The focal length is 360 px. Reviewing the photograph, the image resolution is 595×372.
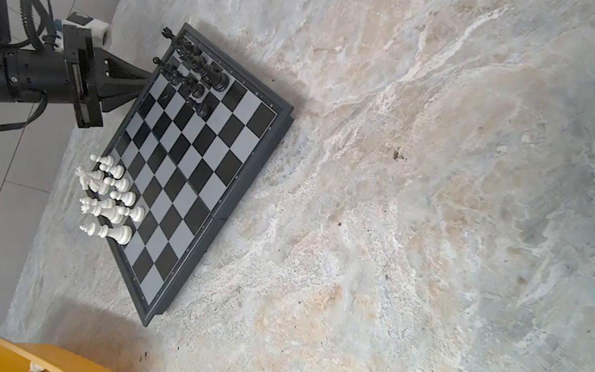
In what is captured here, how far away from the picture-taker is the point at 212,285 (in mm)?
359

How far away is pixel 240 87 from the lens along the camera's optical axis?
1.306 feet

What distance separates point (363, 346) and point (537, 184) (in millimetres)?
154

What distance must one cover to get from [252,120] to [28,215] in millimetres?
527

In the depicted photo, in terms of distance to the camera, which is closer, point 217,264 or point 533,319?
point 533,319

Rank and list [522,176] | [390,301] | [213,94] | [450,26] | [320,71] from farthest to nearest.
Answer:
[213,94], [320,71], [450,26], [390,301], [522,176]

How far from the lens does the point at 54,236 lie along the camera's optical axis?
1.934 feet

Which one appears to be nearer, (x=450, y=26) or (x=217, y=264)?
(x=450, y=26)

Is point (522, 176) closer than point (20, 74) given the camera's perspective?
Yes

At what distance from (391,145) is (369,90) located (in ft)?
0.196

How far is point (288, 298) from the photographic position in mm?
297

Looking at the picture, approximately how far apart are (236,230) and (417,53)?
0.744 feet

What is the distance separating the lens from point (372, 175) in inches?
11.12

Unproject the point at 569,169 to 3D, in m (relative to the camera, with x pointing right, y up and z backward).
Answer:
(0.169, 0.009, -0.201)

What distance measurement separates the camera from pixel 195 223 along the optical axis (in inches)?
14.88

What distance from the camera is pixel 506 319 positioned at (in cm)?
19.8

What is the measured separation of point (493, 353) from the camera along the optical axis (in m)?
0.197

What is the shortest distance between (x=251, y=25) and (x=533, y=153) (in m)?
0.351

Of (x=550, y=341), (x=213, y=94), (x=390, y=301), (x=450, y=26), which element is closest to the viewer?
(x=550, y=341)

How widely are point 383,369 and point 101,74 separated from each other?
44.8cm

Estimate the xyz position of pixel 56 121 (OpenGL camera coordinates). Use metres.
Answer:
(-0.421, 0.107, -0.696)

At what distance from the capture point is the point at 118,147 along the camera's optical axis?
52.1 cm

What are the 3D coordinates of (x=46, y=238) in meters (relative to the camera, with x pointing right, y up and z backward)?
(-0.382, -0.076, -0.603)
